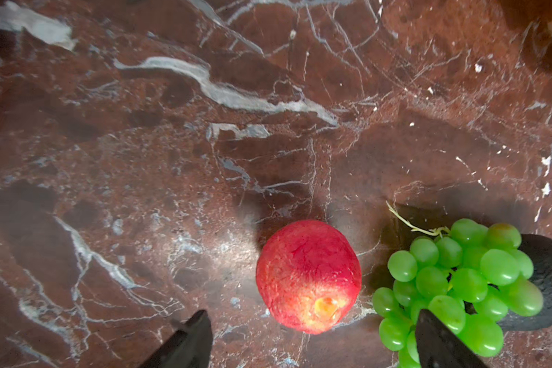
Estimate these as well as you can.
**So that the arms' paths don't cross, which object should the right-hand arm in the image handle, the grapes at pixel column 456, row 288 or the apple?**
the grapes

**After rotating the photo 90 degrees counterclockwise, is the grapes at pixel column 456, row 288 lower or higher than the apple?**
higher

